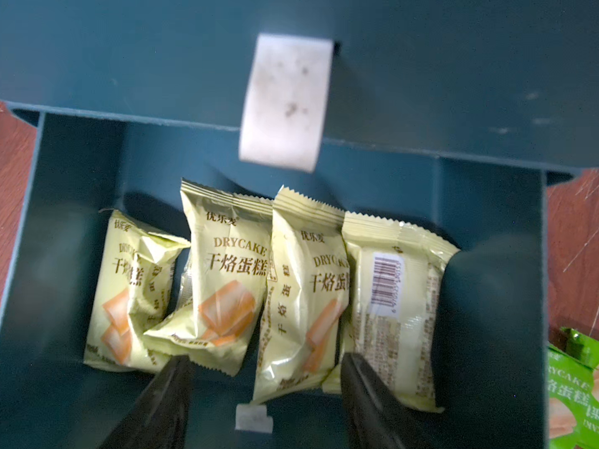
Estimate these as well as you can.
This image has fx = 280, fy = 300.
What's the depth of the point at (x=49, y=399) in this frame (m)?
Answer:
about 0.109 m
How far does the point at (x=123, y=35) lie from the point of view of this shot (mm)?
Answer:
about 50 mm
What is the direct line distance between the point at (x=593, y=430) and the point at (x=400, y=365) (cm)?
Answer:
about 19.3 cm
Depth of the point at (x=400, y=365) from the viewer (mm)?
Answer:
about 138 mm
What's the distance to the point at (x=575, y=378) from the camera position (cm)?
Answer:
about 21.7 cm
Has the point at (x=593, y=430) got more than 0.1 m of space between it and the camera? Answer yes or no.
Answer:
yes
